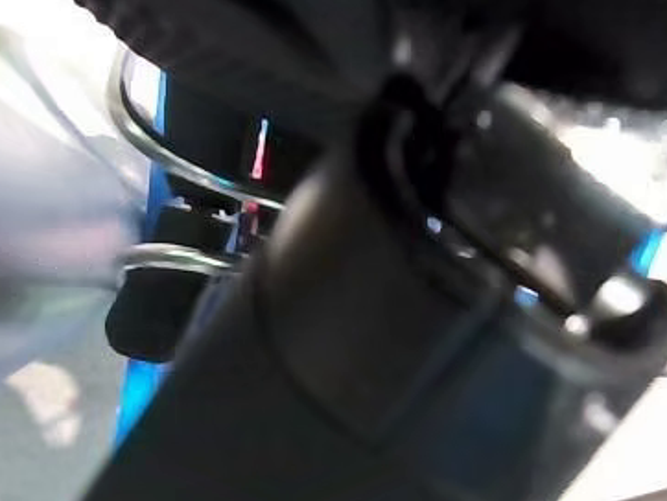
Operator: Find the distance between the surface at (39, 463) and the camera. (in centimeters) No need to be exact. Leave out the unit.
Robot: 51
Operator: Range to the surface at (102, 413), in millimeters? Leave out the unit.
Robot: 518
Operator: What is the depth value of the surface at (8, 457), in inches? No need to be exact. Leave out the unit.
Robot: 20
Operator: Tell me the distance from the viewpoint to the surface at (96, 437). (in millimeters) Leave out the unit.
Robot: 516
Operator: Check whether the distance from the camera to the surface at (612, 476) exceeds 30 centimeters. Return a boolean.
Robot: true
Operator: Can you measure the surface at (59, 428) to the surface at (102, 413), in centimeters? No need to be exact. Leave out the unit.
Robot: 4
